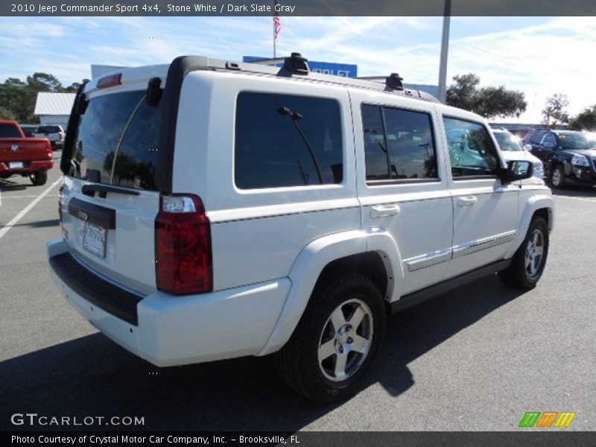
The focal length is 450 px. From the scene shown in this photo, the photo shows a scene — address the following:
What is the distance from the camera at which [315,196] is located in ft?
8.29

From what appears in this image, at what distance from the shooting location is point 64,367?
315cm

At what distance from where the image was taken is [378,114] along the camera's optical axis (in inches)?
118

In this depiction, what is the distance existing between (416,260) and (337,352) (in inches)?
35.8

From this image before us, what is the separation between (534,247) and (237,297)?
399 centimetres

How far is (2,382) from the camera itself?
9.68 feet

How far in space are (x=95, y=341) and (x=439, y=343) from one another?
2771 mm

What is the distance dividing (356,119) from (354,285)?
1035 millimetres

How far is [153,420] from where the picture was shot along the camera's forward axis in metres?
2.60

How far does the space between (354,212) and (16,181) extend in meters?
16.2

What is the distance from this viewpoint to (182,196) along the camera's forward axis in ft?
6.84

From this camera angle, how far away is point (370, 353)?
298 centimetres

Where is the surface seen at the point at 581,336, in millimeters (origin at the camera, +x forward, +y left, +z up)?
(3764, -2393, -953)

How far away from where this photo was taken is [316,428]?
2.55 m

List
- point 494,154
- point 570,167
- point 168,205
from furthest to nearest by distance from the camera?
point 570,167 > point 494,154 > point 168,205

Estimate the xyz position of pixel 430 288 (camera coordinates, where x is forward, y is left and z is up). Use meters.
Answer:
(3.46, -1.03, -0.51)

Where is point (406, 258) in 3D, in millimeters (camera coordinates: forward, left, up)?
(3113, -757, -247)

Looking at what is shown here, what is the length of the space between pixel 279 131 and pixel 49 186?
13.8 m

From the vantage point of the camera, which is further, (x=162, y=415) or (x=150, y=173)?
(x=162, y=415)

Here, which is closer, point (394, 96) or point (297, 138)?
point (297, 138)

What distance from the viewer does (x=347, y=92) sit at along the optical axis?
279 centimetres

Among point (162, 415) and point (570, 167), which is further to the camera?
point (570, 167)

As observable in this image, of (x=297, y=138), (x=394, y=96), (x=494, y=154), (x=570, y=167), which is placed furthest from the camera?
(x=570, y=167)
